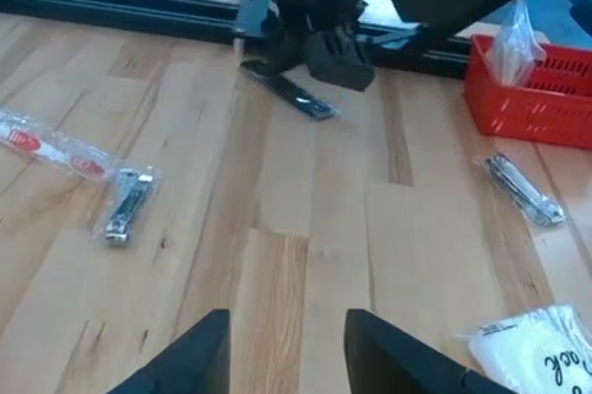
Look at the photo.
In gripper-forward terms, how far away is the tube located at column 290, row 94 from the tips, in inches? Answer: 16.0 in
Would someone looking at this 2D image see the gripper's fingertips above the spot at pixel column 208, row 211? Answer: no
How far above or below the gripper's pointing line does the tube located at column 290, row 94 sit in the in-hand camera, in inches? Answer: up 1.6 in
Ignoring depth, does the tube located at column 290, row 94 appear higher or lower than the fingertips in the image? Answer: higher
